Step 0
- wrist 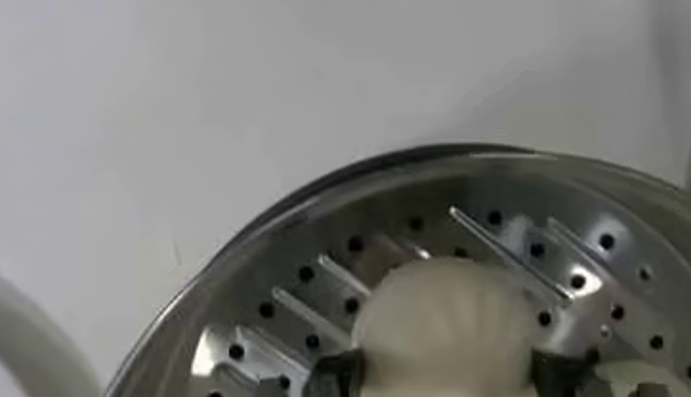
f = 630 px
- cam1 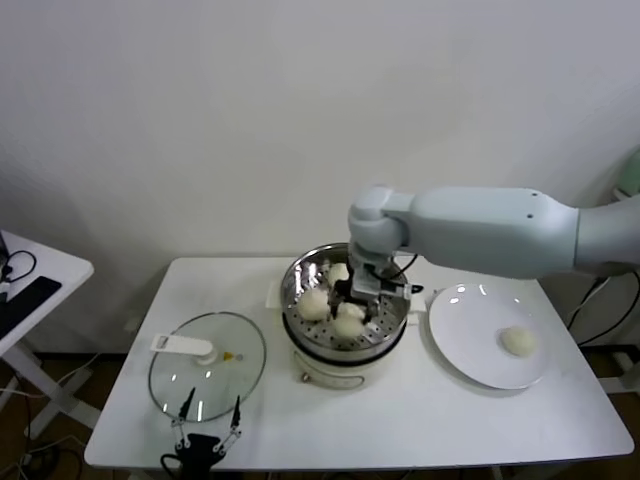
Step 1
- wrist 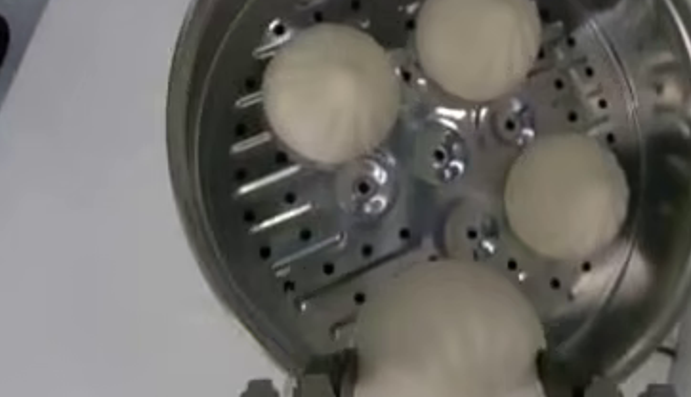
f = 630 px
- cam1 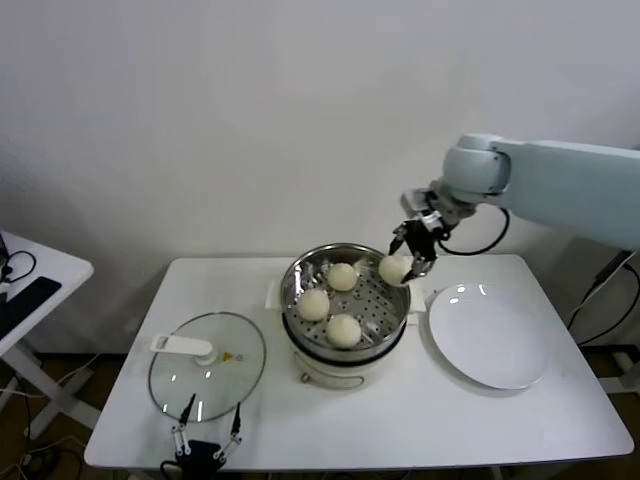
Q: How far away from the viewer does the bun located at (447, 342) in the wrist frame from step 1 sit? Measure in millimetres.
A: Somewhere near 223 mm.
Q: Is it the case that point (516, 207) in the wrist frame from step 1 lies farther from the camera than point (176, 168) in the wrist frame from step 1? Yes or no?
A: Yes
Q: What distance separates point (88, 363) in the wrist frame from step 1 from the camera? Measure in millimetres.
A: Close to 476 mm.
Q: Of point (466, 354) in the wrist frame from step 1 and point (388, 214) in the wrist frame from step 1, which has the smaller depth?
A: It looks like point (466, 354) in the wrist frame from step 1 is nearer.
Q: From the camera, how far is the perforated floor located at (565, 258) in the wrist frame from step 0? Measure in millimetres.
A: About 270 mm from the camera.
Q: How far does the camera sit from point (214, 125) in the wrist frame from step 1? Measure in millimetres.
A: It's 355 mm away.
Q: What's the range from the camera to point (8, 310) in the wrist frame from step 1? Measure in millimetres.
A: I'd say 474 mm.
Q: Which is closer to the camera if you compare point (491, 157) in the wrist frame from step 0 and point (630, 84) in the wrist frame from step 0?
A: Point (491, 157) in the wrist frame from step 0, by the look of it.
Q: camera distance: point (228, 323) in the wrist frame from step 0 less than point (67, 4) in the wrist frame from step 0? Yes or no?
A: Yes
